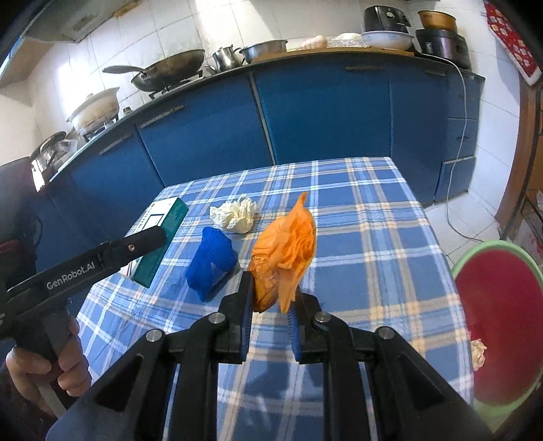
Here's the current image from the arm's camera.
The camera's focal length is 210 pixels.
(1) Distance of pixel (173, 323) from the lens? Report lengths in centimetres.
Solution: 22cm.
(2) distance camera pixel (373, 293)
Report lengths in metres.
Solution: 0.19m.
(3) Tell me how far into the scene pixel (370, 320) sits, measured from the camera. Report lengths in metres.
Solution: 0.17m.
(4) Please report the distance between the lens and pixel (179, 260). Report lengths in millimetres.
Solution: 307mm.
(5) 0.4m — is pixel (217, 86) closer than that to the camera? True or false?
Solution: False.
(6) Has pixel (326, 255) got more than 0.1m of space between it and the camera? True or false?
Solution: True.
